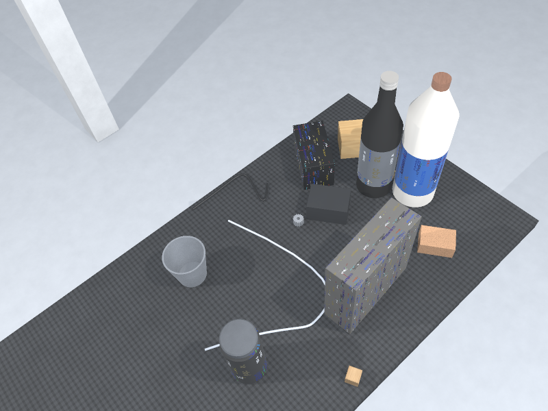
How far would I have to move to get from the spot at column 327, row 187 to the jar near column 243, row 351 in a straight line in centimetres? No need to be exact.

approx 41 cm

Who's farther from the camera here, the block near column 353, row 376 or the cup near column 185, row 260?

That's the cup.

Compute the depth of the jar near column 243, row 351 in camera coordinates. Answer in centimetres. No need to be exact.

The jar near column 243, row 351 sits about 75 cm away.

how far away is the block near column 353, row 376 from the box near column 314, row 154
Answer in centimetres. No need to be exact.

Roughly 45 cm in a straight line.

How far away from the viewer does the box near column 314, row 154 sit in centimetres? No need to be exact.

Looks like 106 cm.

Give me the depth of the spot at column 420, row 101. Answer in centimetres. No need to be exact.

It's roughly 86 cm from the lens.

